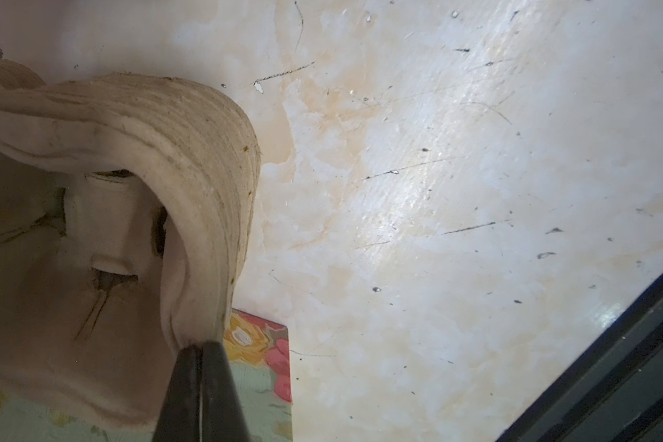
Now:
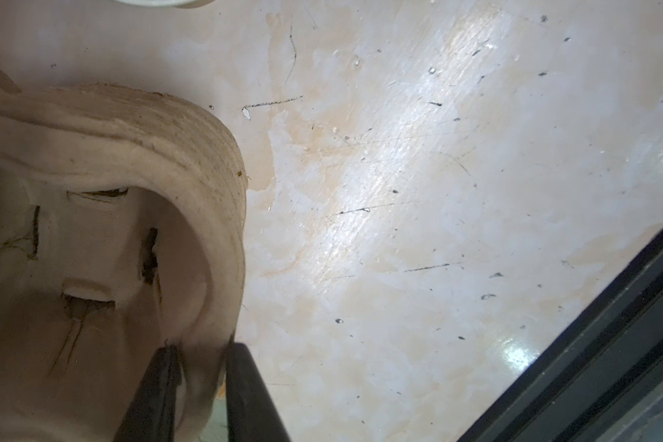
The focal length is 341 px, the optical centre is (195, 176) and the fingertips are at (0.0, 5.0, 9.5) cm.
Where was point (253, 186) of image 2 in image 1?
[270, 159]
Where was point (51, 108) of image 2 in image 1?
[40, 98]
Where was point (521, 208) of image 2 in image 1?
[579, 154]
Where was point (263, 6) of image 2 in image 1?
out of view
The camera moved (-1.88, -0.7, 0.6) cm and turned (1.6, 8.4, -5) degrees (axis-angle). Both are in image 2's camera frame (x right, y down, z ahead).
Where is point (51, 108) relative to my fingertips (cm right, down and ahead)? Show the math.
Match in image 1: (40, 98)
Lens distortion: small
With the camera's turn undone = (40, 98) rotated by (-1.6, -8.4, 5) degrees = (-16, 86)
Shift in x = -16 − 51 = -67 px
Pixels from centre = -16 − 195 = -211 px
Depth = (focal length × move right − pixels from centre × move ahead) ÷ shift = (341 × (-1.88) − (-211) × 0.6) ÷ (-67) = (-641.08 − (-126.6)) ÷ (-67) = -514.48 ÷ (-67) = 7.7 cm
Right of the camera = (x − centre x) × depth ÷ focal length = (51 − 195) × 7.7 ÷ 341 = -3.3 cm
Down from the camera = (y − centre y) × depth ÷ focal length = (108 − 176) × 7.7 ÷ 341 = -1.5 cm
From the fingertips = (right, down, depth) − fingertips = (-3.3, -1.5, 7.7) − (0.0, 5.0, 9.5) = (-3.3, -6.5, -1.8) cm
Would the fingertips close on that exact spot? no
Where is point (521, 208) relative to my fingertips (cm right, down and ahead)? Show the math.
Match in image 1: (579, 154)
Lens distortion: small
With the camera's turn undone = (579, 154) rotated by (-1.6, -8.4, 5) degrees = (481, 193)
Shift in x = 481 − 521 = -40 px
Pixels from centre = 481 − 195 = 286 px
Depth = (focal length × move right − pixels from centre × move ahead) ÷ shift = (341 × (-1.88) − 286 × 0.6) ÷ (-40) = (-641.08 − 171.6) ÷ (-40) = -812.68 ÷ (-40) = 20.3 cm
Right of the camera = (x − centre x) × depth ÷ focal length = (521 − 195) × 20.3 ÷ 341 = 19.4 cm
Down from the camera = (y − centre y) × depth ÷ focal length = (208 − 176) × 20.3 ÷ 341 = 1.9 cm
From the fingertips = (right, down, depth) − fingertips = (19.4, 1.9, 20.3) − (0.0, 5.0, 9.5) = (19.4, -3.1, 10.8) cm
Would the fingertips close on that exact spot? no
